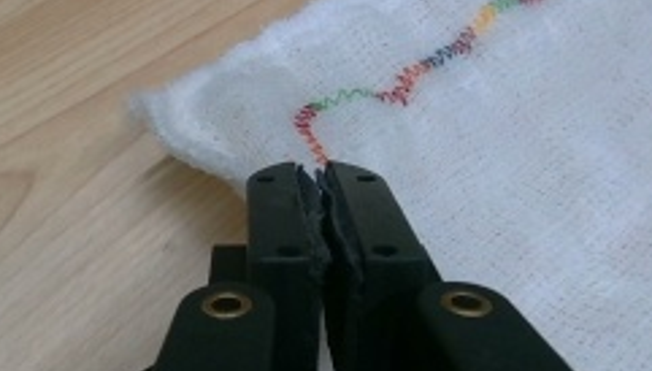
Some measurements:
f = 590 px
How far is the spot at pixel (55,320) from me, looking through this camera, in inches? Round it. Approx. 4in
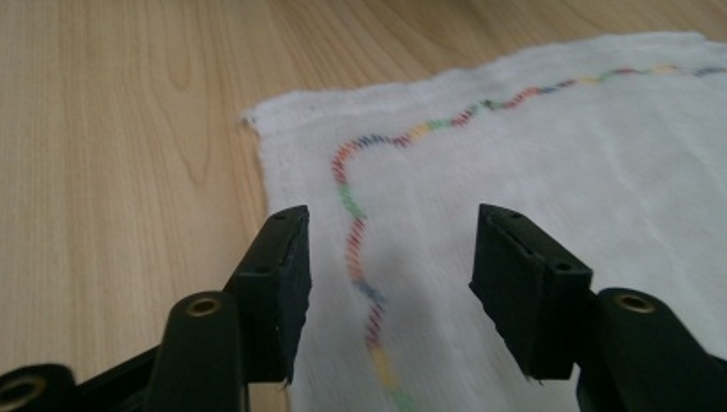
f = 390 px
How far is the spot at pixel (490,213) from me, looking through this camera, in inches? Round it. Approx. 4in
